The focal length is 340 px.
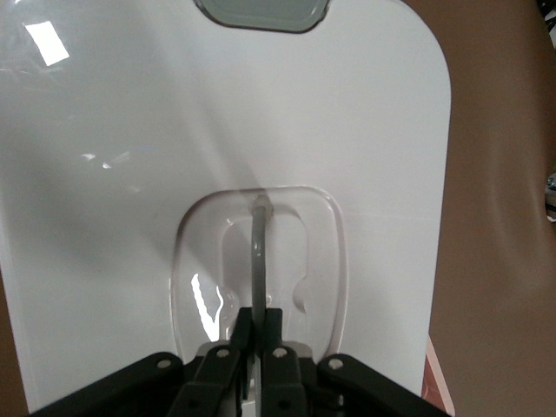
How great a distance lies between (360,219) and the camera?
0.632 ft

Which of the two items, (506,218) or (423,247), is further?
(506,218)

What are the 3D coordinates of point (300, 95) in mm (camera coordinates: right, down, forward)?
(9, -57, 164)

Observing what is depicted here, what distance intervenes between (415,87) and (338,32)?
55mm

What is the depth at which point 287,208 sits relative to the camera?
17.8 cm

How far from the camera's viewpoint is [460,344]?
1.956ft

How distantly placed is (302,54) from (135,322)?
152 mm

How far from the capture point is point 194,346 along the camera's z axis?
0.582 feet

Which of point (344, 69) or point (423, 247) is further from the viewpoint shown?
point (423, 247)

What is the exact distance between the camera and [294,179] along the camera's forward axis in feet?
0.573

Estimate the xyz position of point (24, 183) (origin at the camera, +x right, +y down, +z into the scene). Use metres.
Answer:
(-0.103, -0.011, 0.134)

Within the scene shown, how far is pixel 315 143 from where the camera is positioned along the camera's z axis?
17.4 cm

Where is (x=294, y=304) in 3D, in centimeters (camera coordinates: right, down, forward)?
(0.8, 5.2, 19.2)

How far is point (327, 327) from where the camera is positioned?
201 mm

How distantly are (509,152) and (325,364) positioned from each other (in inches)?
20.16

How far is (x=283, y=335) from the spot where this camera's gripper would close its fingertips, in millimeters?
34

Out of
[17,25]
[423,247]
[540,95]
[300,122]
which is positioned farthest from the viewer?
[540,95]

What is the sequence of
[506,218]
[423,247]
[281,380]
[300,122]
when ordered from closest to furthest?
1. [281,380]
2. [300,122]
3. [423,247]
4. [506,218]

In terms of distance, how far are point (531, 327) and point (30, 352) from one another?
0.730 m

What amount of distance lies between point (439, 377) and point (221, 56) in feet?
1.517

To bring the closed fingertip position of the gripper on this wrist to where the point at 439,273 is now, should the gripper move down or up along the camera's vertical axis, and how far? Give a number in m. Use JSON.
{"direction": "down", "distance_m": 0.037}

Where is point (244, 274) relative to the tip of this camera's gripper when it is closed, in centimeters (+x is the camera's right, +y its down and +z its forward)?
(-0.8, -3.1, 0.8)

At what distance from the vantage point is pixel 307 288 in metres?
0.192

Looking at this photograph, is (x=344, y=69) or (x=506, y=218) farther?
(x=506, y=218)

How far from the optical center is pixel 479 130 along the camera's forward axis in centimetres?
47.5

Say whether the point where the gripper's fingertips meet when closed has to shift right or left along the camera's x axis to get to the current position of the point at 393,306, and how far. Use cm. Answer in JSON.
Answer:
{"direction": "right", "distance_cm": 8.2}

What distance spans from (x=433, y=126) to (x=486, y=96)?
0.351m
